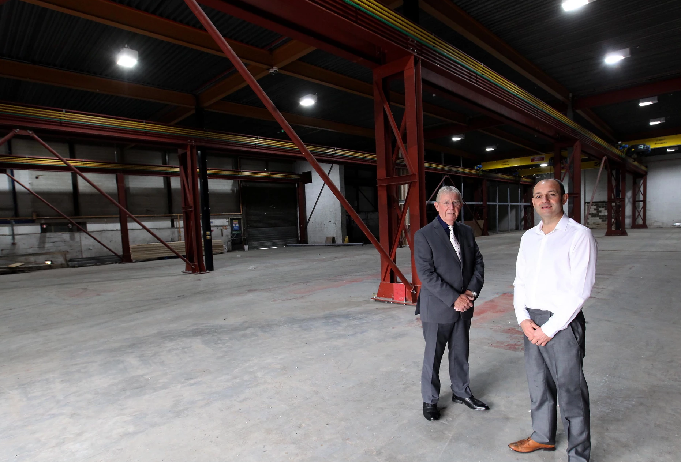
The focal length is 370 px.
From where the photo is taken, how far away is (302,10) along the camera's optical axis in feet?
15.7

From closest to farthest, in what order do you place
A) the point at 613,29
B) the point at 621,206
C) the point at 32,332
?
the point at 32,332, the point at 613,29, the point at 621,206

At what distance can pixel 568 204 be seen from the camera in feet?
50.5

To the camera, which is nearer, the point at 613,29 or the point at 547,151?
the point at 613,29

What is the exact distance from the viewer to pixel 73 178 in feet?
53.7

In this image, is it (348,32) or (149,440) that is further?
(348,32)

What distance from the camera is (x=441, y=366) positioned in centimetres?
363

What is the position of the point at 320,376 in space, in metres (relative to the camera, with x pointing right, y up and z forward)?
(-0.19, -1.41, 3.51)

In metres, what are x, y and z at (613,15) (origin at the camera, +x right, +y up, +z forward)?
(6.15, 4.85, 8.61)

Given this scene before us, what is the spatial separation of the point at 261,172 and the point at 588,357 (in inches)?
738

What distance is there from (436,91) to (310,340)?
5.69 meters

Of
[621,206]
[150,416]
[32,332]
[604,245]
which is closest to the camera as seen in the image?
[150,416]

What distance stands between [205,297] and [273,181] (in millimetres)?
14574

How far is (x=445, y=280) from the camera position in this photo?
2713 millimetres

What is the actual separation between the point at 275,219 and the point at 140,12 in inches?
651

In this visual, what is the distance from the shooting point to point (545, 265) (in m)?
2.05

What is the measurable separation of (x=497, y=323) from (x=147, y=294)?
23.7 feet

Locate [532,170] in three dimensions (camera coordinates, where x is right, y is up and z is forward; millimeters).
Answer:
(16523, 5182, 32255)

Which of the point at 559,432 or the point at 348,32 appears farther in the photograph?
the point at 348,32

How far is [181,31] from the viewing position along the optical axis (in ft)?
25.0

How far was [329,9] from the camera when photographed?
493 centimetres

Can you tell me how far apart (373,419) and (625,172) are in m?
26.2

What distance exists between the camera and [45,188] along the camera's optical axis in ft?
52.1
